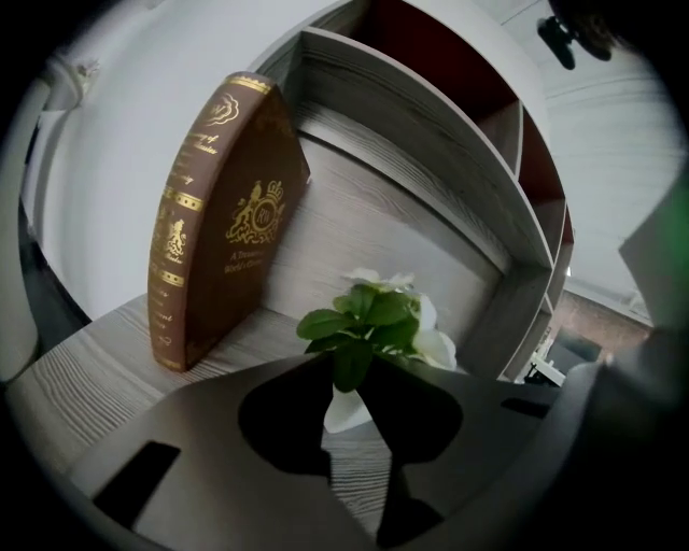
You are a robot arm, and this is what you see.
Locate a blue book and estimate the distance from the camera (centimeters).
No blue book in this image
How long would a straight line from the spot at (x=263, y=221) to the spot at (x=256, y=338) be?
About 14 centimeters
Quick check: how far is the book at (x=222, y=216) from the spot at (x=317, y=202)?
About 16 centimeters
What distance is the spot at (x=292, y=182) from the camera at?
About 16 centimeters
